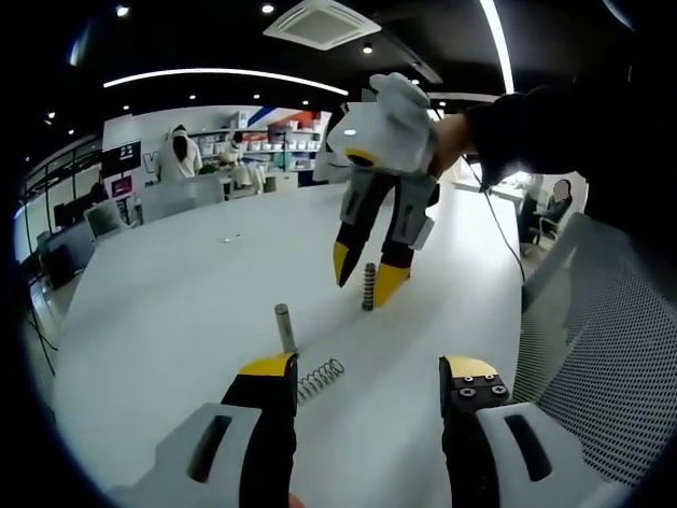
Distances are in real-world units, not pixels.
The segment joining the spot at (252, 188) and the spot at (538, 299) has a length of 270.6 centimeters.
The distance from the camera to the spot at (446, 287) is 31.6 centimeters.
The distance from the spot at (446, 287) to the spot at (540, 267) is 18.6 centimeters.
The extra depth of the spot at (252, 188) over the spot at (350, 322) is 220.4 centimeters.
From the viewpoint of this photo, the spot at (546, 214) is 212.4 centimeters away.
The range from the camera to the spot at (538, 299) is 24.0 centimeters.
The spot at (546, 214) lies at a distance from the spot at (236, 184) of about 404.9 centimeters.
